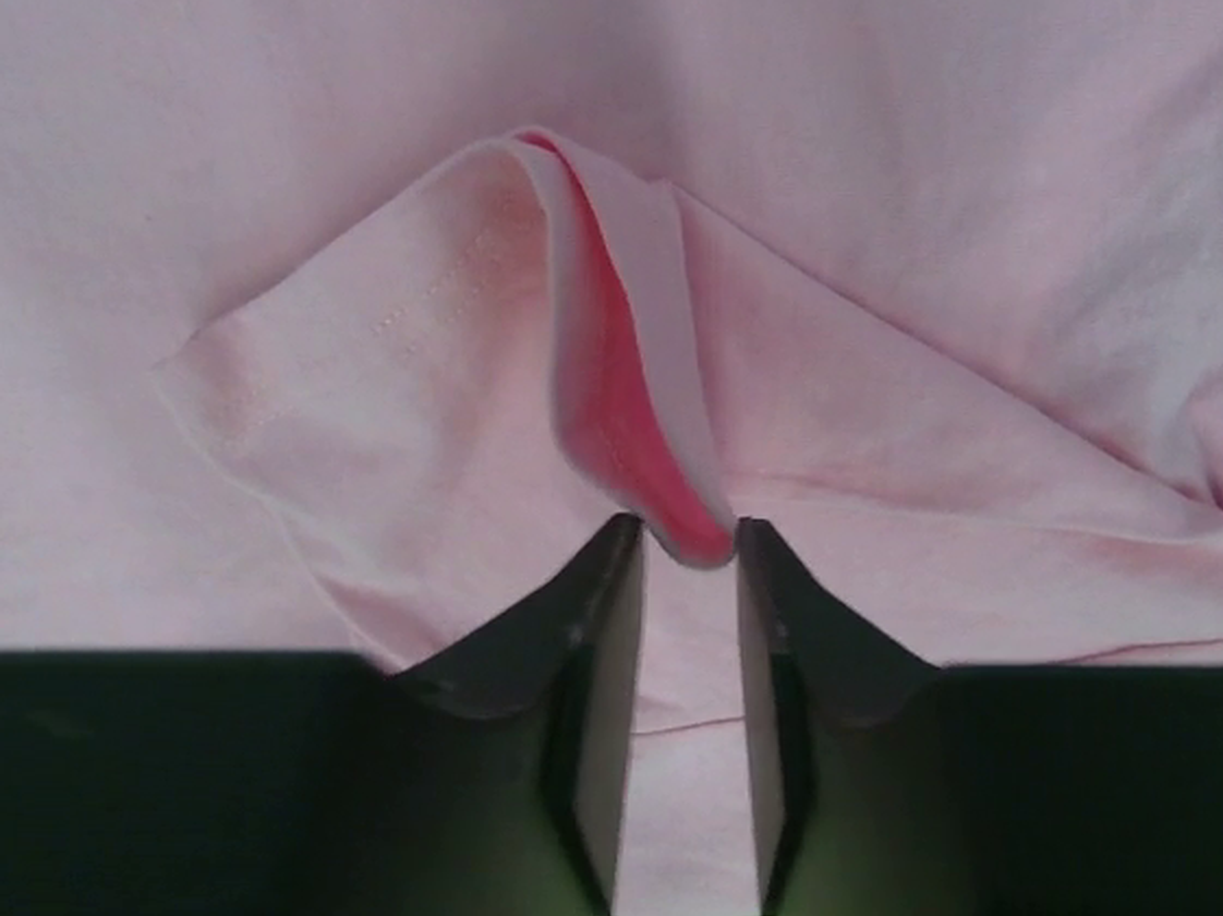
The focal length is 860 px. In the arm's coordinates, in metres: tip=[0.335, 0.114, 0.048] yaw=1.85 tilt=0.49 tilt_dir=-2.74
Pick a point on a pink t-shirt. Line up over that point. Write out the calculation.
Pink t-shirt: at (633, 415)
Where the gripper would land: (686, 530)
Offset right in the image: about -0.010 m
Offset up in the image: about 0.020 m
Image right, in the arm's axes = (cos(yaw), sin(yaw)) = (cos(1.85), sin(1.85)) = (-0.276, 0.961)
Image up, in the arm's axes = (-sin(yaw), cos(yaw)) = (-0.961, -0.276)
Move = offset right * image right + offset up * image up = -0.010 * (-0.276, 0.961) + 0.020 * (-0.961, -0.276) = (-0.016, -0.015) m
New position = tip + move = (0.335, 0.114) + (-0.016, -0.015) = (0.319, 0.099) m
Distance to move = sqrt((-0.016)^2 + (-0.015)^2) = 0.022 m
Lined up before moving (within 0.02 m)? 0.022 >= 0.02, so no
